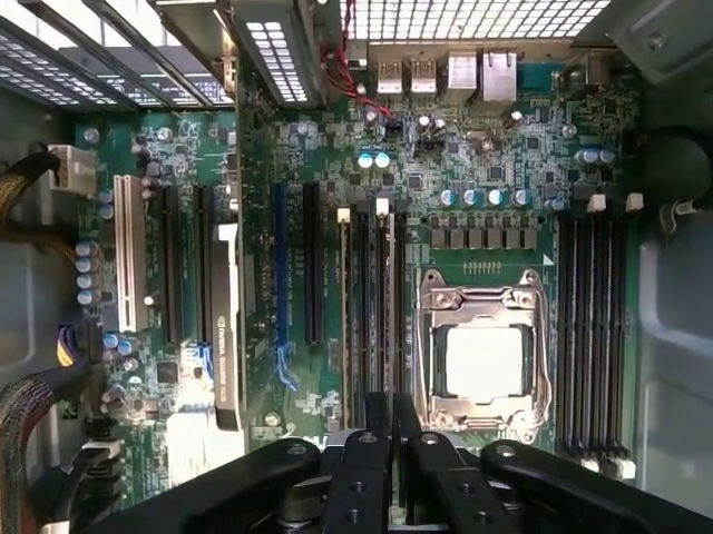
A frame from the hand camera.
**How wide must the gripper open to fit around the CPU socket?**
The CPU socket: about 73 mm.

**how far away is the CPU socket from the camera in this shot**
Looks like 247 mm.

